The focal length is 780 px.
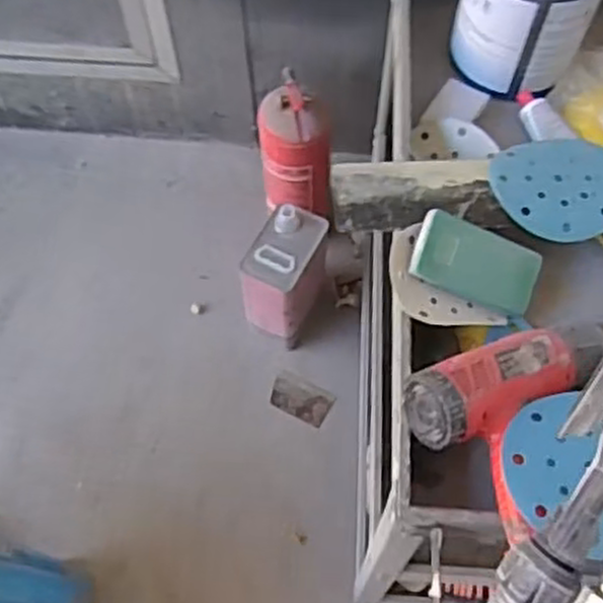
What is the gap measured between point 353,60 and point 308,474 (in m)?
0.758

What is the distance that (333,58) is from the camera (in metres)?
1.433

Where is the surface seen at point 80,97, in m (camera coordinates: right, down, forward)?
(-0.462, -0.426, 1.619)

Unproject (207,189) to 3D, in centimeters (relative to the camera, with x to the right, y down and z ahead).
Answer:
(-19.7, -23.6, 163.3)

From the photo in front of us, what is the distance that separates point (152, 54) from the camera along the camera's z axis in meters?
1.469

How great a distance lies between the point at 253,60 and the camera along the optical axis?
1470 mm

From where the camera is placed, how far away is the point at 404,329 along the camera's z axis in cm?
76.8

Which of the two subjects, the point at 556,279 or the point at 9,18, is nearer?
the point at 556,279

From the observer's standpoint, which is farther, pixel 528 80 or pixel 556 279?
pixel 528 80

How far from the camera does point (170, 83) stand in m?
1.528

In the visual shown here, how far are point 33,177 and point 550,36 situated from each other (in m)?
1.170

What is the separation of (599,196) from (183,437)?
0.894m

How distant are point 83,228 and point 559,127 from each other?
1049mm

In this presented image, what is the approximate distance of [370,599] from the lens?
1.202m

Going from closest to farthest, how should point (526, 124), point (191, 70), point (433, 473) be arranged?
point (433, 473) → point (526, 124) → point (191, 70)

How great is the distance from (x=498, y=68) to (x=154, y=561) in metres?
0.963

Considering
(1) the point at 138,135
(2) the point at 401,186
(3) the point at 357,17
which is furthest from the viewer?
(1) the point at 138,135

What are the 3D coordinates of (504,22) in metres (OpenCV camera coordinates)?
(0.227, -0.312, 0.873)

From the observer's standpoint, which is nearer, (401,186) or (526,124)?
(401,186)

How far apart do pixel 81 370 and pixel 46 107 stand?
22.32 inches

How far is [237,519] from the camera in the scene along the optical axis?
138.6 cm

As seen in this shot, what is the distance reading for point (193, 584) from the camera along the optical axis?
1338 millimetres

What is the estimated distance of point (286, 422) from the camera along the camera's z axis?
1466mm
